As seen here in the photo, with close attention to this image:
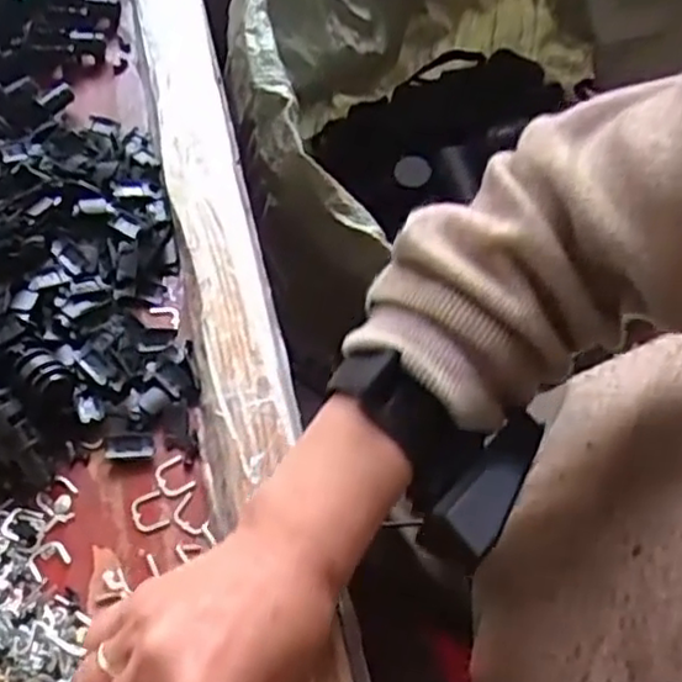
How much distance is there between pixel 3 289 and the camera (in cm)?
41.4

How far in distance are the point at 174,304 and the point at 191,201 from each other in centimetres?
6.4

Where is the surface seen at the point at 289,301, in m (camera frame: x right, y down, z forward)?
(-0.039, -0.027, 0.570)

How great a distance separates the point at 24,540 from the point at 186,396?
0.11 metres

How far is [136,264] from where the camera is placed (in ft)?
1.45

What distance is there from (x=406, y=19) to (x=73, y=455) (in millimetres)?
595

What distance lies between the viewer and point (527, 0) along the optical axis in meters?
0.78

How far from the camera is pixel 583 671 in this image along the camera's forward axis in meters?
0.34

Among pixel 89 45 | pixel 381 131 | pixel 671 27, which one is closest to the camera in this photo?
pixel 89 45

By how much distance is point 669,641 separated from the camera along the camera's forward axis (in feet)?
1.01

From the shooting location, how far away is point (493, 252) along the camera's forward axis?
0.34 m

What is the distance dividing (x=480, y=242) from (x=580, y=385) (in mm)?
169

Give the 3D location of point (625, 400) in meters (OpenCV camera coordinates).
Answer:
(0.144, 0.032, 0.435)

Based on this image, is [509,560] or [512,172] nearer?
[512,172]

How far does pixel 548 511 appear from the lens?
0.40 m

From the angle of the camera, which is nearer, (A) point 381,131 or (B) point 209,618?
(B) point 209,618

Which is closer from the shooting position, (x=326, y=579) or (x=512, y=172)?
(x=326, y=579)

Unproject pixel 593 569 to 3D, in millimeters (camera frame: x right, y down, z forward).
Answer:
(109, 101, 361)

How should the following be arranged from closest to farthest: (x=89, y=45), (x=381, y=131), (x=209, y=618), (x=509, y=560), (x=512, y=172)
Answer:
(x=209, y=618) → (x=512, y=172) → (x=509, y=560) → (x=89, y=45) → (x=381, y=131)

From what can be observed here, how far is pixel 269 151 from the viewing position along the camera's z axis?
1.619 ft

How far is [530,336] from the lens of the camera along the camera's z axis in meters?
0.34

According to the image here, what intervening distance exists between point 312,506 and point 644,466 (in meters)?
0.16

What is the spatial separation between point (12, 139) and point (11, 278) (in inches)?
4.54
